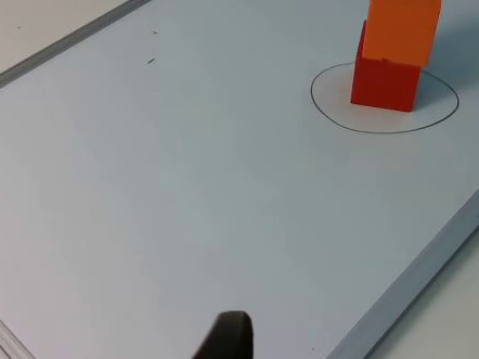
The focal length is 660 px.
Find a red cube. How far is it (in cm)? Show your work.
Location: (384, 84)
Endpoints: (356, 62), (420, 73)
Span in the image = √((420 − 356)² + (73 − 62)²) = 65 px
Actual span ≈ 4.9 cm
Distance = focal length × actual span / span in the image = 660 × 4.9 / 65 = 49.8 cm
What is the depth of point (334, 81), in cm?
56.0
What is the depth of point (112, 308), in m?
0.427
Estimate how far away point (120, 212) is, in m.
0.478
